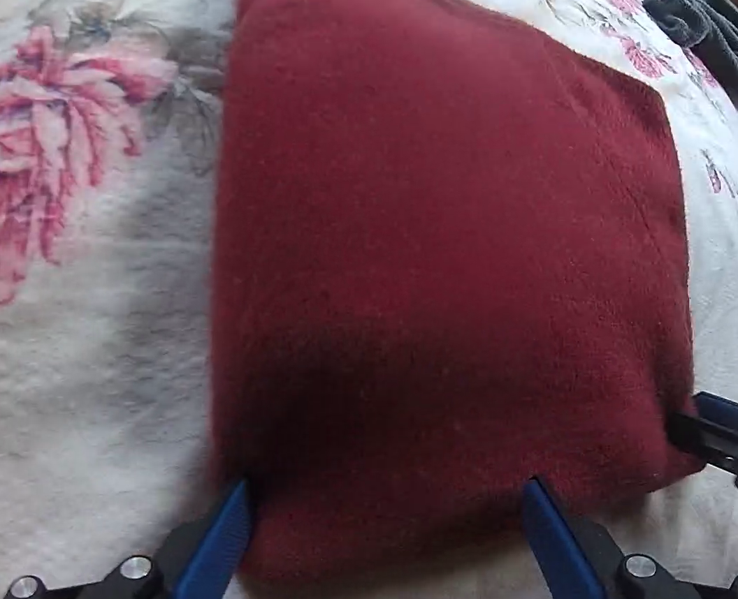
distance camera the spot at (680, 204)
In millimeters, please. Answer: about 176 mm
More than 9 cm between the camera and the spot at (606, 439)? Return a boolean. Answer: true
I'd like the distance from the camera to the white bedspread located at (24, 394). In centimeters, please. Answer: about 8.5 cm
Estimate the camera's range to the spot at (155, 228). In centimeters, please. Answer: about 11.4 cm
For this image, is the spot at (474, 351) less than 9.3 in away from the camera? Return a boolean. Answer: true
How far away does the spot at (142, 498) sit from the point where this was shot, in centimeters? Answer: about 9.1 cm
